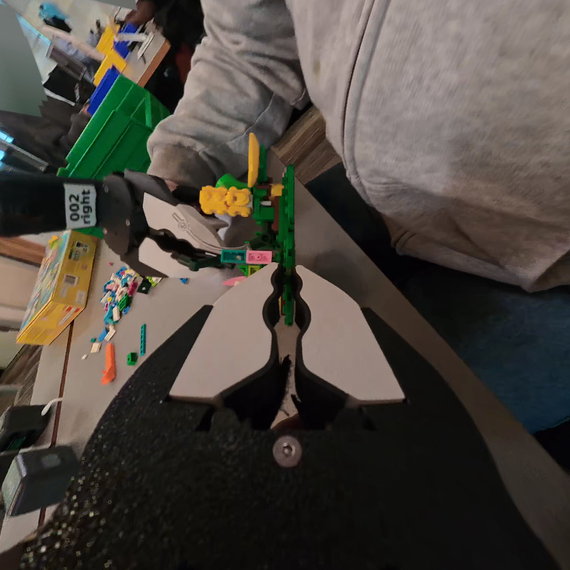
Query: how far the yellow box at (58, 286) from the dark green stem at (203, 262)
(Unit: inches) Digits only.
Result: 21.7
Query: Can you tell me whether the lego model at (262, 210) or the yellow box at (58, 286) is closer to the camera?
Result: lego model
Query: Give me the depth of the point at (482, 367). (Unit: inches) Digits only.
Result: 8.8
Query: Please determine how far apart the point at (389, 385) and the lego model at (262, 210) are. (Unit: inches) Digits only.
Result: 4.9
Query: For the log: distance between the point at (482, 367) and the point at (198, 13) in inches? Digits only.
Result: 127.3
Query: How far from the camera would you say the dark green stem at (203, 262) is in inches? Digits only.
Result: 7.1
